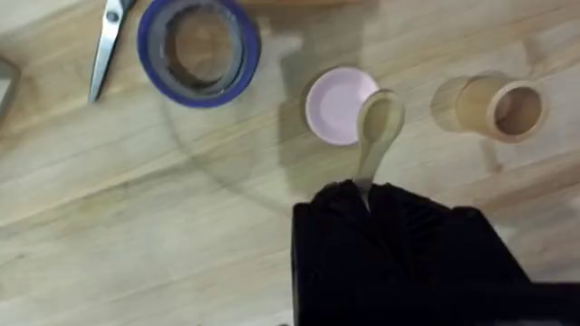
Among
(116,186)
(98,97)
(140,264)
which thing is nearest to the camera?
(98,97)

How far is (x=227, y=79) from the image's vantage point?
30.1 cm

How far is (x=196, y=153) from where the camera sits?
371 millimetres

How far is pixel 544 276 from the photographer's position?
1.374 feet

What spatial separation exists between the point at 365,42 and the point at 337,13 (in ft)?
0.133

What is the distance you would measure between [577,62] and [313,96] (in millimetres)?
280

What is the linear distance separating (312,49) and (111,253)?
1.106 feet

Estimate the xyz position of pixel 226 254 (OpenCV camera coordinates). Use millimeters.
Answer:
(-75, 109, 407)

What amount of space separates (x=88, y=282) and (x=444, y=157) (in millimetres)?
458

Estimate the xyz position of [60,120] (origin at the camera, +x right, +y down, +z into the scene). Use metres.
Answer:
(-0.247, -0.049, 0.359)

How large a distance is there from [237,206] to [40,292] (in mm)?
281

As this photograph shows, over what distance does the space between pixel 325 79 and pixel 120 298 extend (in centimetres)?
37.2

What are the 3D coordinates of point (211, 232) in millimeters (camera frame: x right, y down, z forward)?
(-91, 80, 398)

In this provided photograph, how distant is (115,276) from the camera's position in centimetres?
41.3

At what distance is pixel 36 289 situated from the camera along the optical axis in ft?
1.369

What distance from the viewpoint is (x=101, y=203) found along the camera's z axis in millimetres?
386

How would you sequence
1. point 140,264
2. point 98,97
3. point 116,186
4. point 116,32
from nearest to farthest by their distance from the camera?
point 116,32 → point 98,97 → point 116,186 → point 140,264

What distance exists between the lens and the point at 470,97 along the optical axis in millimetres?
335

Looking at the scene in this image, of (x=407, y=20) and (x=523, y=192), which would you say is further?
(x=523, y=192)

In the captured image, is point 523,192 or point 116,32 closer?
point 116,32

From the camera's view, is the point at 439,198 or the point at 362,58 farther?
the point at 439,198

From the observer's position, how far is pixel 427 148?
1.218 ft

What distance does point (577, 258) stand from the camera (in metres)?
0.412
